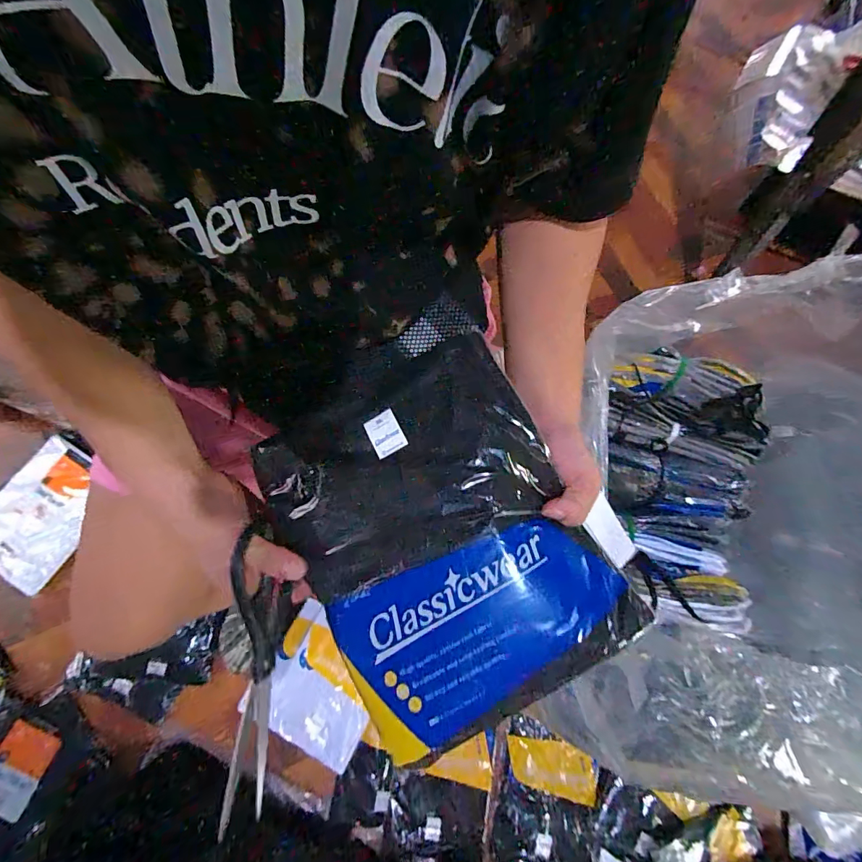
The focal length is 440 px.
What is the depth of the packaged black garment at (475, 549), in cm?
32.4
